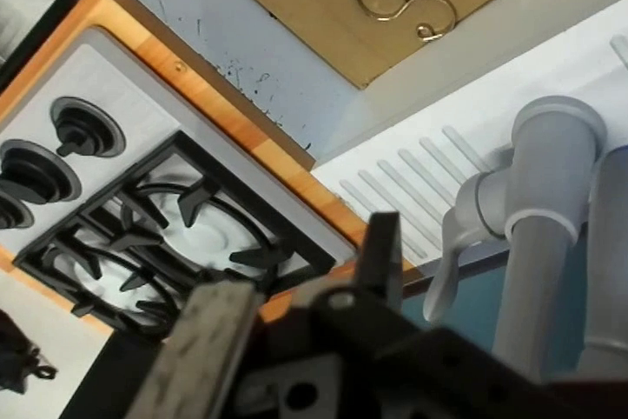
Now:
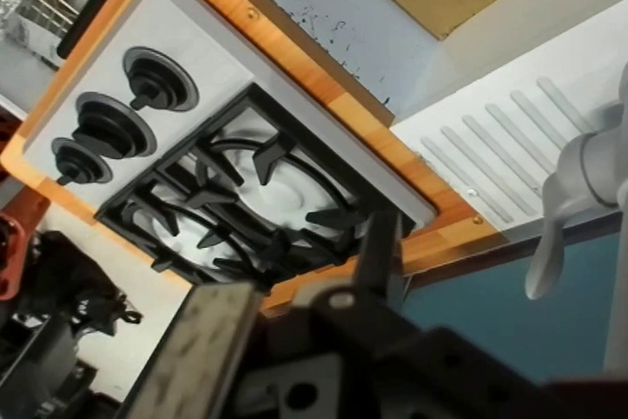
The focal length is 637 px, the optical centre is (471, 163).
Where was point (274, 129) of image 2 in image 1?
[199, 174]
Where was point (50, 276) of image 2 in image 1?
out of view
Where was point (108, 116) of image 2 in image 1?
[32, 162]
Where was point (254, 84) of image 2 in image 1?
[180, 132]
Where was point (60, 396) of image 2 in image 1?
out of view
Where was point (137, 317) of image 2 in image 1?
[51, 372]
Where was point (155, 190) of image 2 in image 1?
[78, 234]
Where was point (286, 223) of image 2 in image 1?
[210, 264]
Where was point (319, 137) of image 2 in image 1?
[242, 181]
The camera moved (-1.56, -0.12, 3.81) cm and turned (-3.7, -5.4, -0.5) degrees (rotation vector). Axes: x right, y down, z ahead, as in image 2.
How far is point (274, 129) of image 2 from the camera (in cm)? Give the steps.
Same point in image 1: (199, 174)
Lens distortion: small
With the camera's turn undone = (199, 174) rotated by (3.7, 5.4, 0.5) degrees = (267, 131)
Shift in x = 267 - 274 = -7 px, too small to triangulate
Depth by eye ≈ 40.1 cm
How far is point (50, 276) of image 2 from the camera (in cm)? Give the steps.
Same point in image 1: out of view, so can't triangulate
Depth by eye ≈ 217.9 cm
